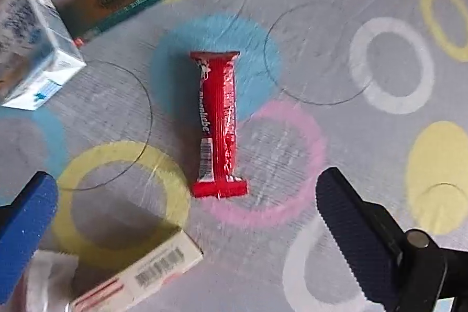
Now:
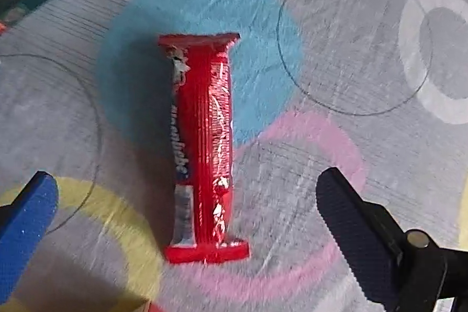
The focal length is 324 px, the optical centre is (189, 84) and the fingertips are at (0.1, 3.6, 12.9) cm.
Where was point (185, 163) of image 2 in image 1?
[208, 125]
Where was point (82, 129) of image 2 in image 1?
[140, 109]
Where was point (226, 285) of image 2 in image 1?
[233, 214]
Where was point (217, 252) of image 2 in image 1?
[226, 187]
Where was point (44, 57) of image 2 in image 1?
[112, 63]
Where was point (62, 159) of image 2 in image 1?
[125, 129]
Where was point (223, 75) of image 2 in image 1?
[230, 75]
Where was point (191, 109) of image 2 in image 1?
[211, 94]
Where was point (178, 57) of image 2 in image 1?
[204, 64]
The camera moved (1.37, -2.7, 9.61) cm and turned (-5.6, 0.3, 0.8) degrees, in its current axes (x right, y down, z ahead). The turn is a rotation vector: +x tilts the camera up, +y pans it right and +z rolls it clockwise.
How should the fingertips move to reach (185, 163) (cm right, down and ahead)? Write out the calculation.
Match in image 1: (208, 125)
Lens distortion: small
Corrected for the turn = (208, 125) rotated by (5.6, -0.3, -0.8) degrees = (207, 93)
Parallax in y = 93 − 163 = -70 px
Pixels from centre = 93 − 84 = 9 px
Depth = (focal length × move down − pixels from centre × move ahead) ÷ parallax = (324 × (-2.7) − 9 × 9.61) ÷ (-70) = (-874.8 − 86.49) ÷ (-70) = -961.29 ÷ (-70) = 13.7 cm
Right of the camera = (x − centre x) × depth ÷ focal length = (185 − 189) × 13.7 ÷ 324 = -0.2 cm
Down from the camera = (y − centre y) × depth ÷ focal length = (163 − 84) × 13.7 ÷ 324 = 3.3 cm
Offset = (right, down, depth) − fingertips = (-0.2, 3.3, 13.7) − (0.1, 3.6, 12.9) = (-0.3, -0.3, 0.8) cm
Is that point where the fingertips would close? maybe
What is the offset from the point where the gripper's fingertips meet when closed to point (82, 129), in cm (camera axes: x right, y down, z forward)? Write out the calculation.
Match in image 1: (140, 109)
Lens distortion: small
Corrected for the turn = (140, 109) rotated by (5.6, -0.3, -0.8) degrees = (139, 78)
Parallax in x = 139 − 82 = 57 px
Pixels from centre = 139 − 189 = -50 px
Depth = (focal length × move right − pixels from centre × move ahead) ÷ parallax = (324 × 1.37 − (-50) × 9.61) ÷ 57 = (443.88 − (-480.5)) ÷ 57 = 924.38 ÷ 57 = 16.2 cm
Right of the camera ≈ -5.6 cm
Down from the camera ≈ 2.3 cm
Offset = (right, down, depth) − fingertips = (-5.6, 2.3, 16.2) − (0.1, 3.6, 12.9) = (-5.7, -1.3, 3.3) cm
Is that point where the fingertips would close? no
